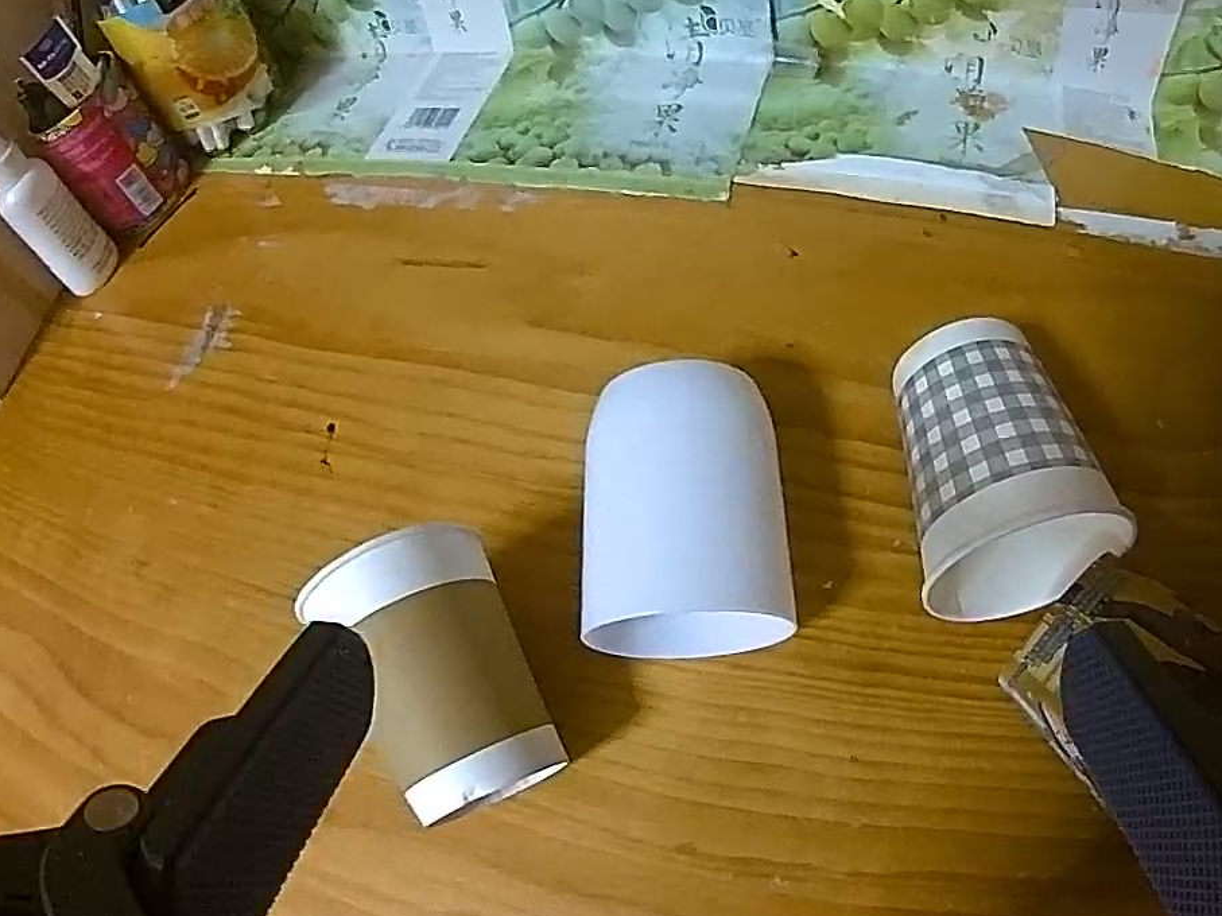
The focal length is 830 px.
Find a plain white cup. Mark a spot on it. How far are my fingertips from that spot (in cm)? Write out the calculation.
Where the fingertips would meet: at (707, 608), depth ≈ 13.1 cm
Plain white cup: at (681, 509), depth ≈ 24.5 cm
Forward = object depth - fingertip depth = 24.5 - 13.1 = 11.4 cm
Right of the fingertips ≈ -0.8 cm
Down from the fingertips ≈ 0.0 cm
Straight-line distance = √(forward² + right² + down²) = √(11.4² + (-0.8)² + 0.0²) = 11.4 cm
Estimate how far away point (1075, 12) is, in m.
0.350
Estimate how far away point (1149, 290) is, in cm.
33.1
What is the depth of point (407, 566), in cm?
23.2
